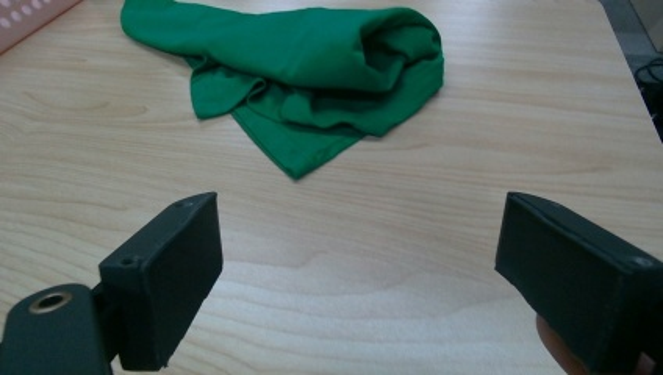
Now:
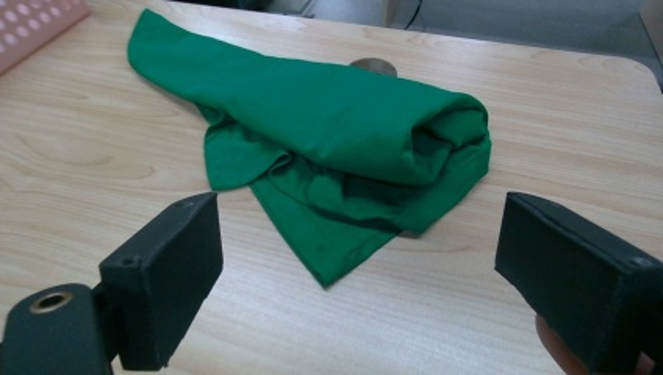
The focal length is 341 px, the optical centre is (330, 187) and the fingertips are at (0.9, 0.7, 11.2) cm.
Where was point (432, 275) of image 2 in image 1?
[391, 166]
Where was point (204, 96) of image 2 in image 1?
[188, 43]
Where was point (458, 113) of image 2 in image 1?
[408, 28]
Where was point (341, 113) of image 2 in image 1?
[305, 36]
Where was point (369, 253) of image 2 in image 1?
[335, 154]
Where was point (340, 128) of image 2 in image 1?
[303, 47]
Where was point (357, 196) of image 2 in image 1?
[324, 110]
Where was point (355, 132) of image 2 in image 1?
[315, 45]
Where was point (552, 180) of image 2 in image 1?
[502, 90]
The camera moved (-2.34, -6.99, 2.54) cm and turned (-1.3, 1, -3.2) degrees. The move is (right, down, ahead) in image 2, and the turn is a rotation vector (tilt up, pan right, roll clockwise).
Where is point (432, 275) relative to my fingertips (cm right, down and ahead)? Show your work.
Same point in image 1: (391, 166)
Lens distortion: small
Corrected for the turn = (391, 166) rotated by (1.3, -1, 3.2) degrees = (386, 162)
Parallax in y = 162 − 275 = -113 px
Pixels from centre = 162 − 187 = -25 px
Depth = (focal length × move down − pixels from centre × move ahead) / parallax = (341 × (-6.99) − (-25) × 2.54) / (-113) = (-2383.59 − (-63.5)) / (-113) = -2320.09 / (-113) = 20.5 cm
Right of the camera = (x − centre x) × depth / focal length = (432 − 330) × 20.5 / 341 = 6.1 cm
Down from the camera = (y − centre y) × depth / focal length = (275 − 187) × 20.5 / 341 = 5.3 cm
Offset = (right, down, depth) − fingertips = (6.1, 5.3, 20.5) − (0.9, 0.7, 11.2) = (5.2, 4.6, 9.3) cm
If I closed now, would that point be between the fingertips? no
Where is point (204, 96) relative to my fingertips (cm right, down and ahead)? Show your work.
Same point in image 1: (188, 43)
Lens distortion: small
Corrected for the turn = (188, 43) rotated by (1.3, -1, 3.2) degrees = (188, 25)
Parallax in y = 25 − 96 = -71 px
Pixels from centre = 25 − 187 = -162 px
Depth = (focal length × move down − pixels from centre × move ahead) / parallax = (341 × (-6.99) − (-162) × 2.54) / (-71) = (-2383.59 − (-411.48)) / (-71) = -1972.11 / (-71) = 27.8 cm
Right of the camera ≈ -10.4 cm
Down from the camera ≈ -7.4 cm
Offset = (right, down, depth) − fingertips = (-10.4, -7.4, 27.8) − (0.9, 0.7, 11.2) = (-11.3, -8.1, 16.6) cm
If I closed now, would that point be between the fingertips? no
